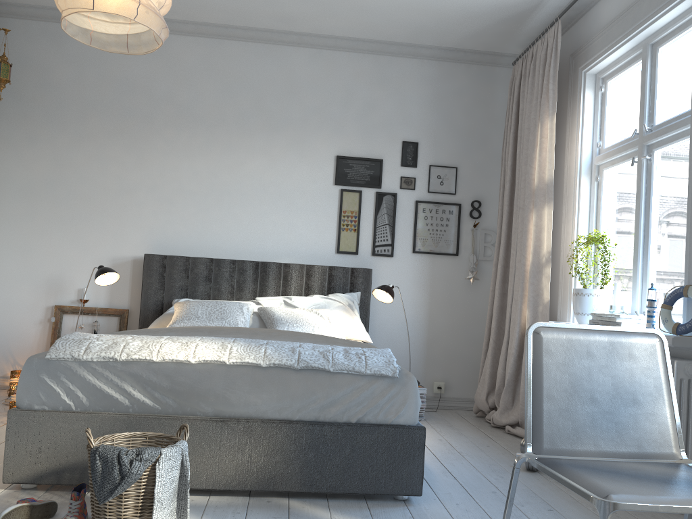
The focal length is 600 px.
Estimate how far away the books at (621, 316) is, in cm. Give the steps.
Opposite edges: (591, 316), (645, 318)
Real size ≈ 27.8 cm
Size in the image = √((645 − 591)² + (318 − 316)²) = 54 px
Distance = focal length × real size ÷ size in the image = 600 × 27.8 ÷ 54 = 308.9 cm
